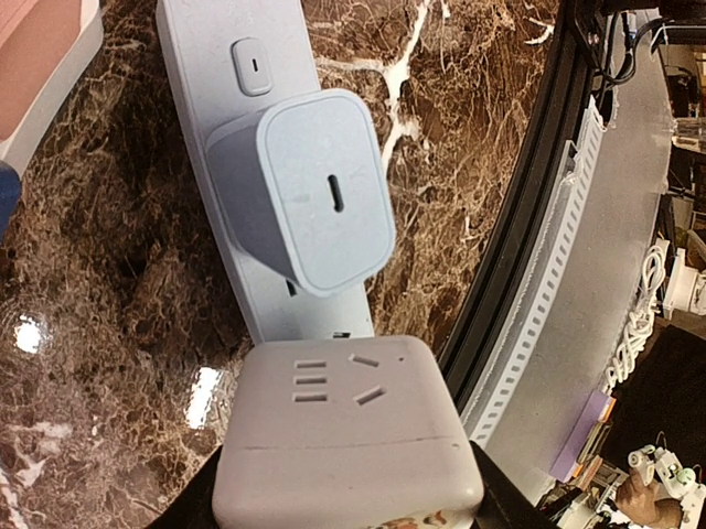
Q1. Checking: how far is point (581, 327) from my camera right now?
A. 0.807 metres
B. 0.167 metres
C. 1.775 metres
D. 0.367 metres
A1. D

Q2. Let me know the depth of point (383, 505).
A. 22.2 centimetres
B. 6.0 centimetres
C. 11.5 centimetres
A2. B

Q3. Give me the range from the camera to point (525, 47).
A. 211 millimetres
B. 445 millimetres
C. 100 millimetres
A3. A

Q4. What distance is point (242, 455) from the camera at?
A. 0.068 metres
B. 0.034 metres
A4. A

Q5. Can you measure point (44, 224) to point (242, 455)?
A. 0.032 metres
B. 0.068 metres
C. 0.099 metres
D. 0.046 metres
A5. C

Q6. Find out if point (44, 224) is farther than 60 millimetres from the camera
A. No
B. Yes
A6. B

